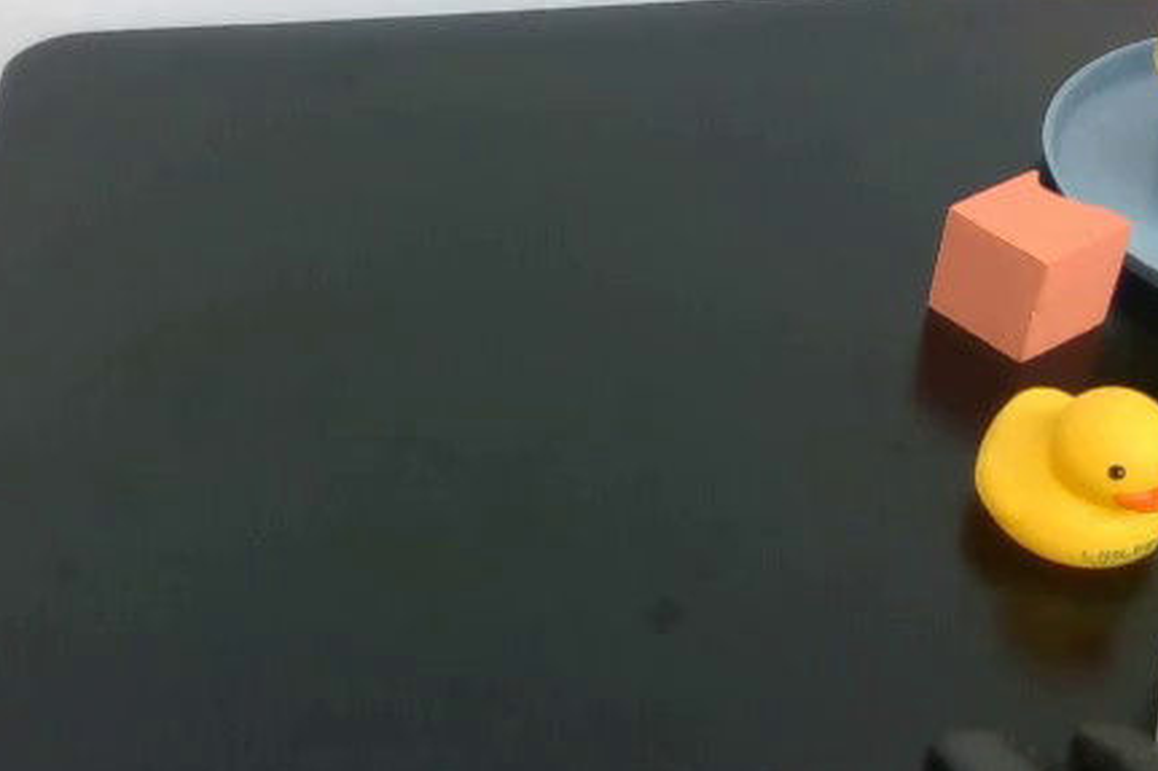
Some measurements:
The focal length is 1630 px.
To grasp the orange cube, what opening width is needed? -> 2.2 inches
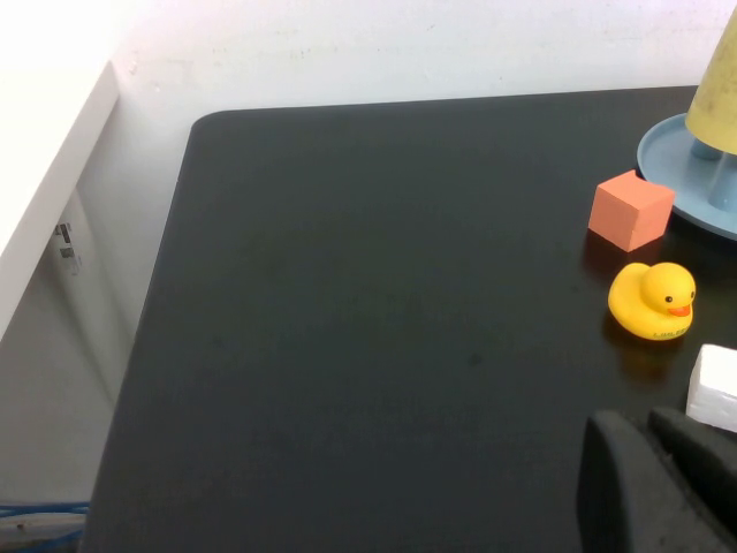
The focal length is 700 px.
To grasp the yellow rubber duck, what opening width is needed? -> 1.9 inches
